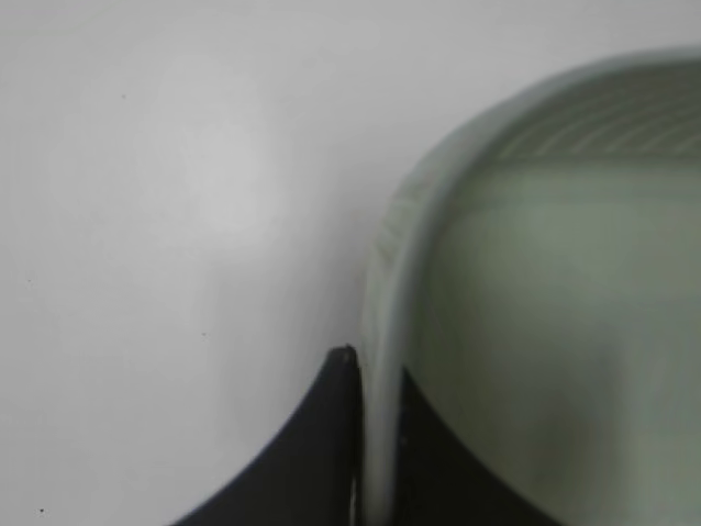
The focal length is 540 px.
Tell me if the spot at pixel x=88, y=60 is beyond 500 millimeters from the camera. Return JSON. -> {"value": false}
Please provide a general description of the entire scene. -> A pale grey-green object with a smooth, curved rim and a ribbed area inside fills much of the right side of the view. The dark tips of the gripper appear at the bottom edge, close to the rim. The rest of the view is a plain, light surface with a few small dark specks.
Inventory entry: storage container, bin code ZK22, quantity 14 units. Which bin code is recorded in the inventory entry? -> ZK22
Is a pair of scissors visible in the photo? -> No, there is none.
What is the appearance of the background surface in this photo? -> It is a plain, whitish surface with a few tiny dark specks.
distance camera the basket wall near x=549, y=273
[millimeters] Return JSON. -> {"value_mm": 177}
